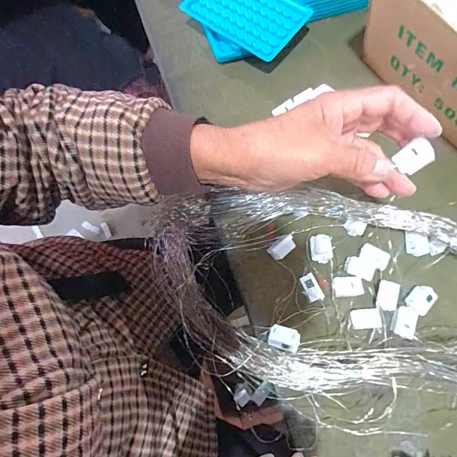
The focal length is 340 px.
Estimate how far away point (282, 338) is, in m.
0.305
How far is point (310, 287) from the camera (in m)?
0.323
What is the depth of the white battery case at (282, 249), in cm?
33.6
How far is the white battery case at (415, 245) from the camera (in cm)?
34.7
